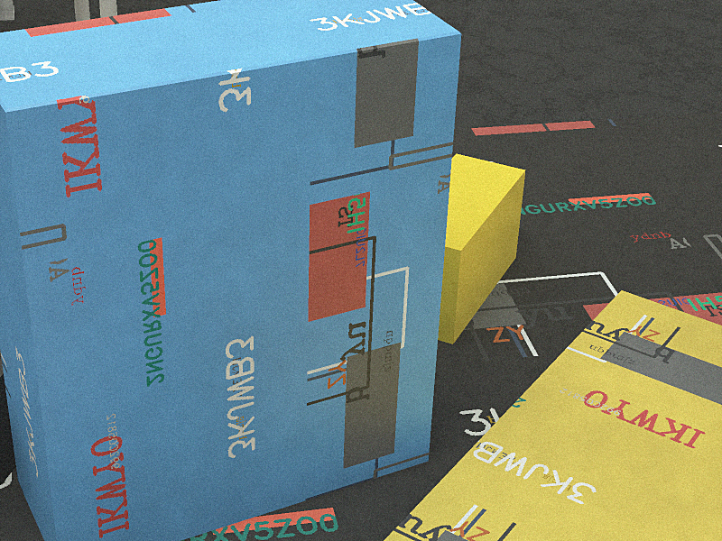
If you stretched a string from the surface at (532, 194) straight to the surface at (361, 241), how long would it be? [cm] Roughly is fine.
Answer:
30
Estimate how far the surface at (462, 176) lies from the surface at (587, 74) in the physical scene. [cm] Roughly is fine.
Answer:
197
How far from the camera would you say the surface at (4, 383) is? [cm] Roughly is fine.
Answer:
53
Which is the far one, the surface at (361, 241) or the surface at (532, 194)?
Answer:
surface at (532, 194)
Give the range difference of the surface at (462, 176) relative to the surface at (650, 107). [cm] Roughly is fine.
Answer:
-179
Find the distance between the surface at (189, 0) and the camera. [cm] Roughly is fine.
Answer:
284
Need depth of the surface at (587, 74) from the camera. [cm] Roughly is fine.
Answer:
258
